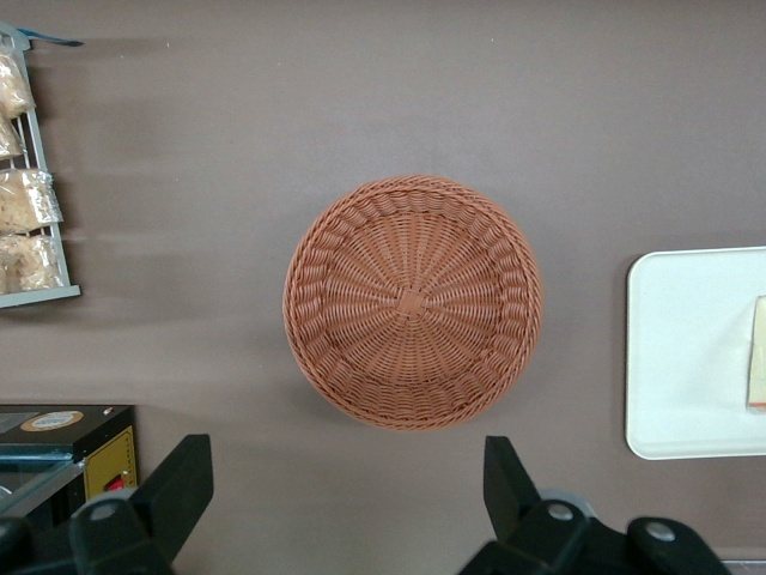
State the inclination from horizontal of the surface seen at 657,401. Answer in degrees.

0

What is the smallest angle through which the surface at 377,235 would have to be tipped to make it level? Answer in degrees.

3

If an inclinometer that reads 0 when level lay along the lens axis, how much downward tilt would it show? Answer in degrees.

83

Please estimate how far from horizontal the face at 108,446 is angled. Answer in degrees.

88

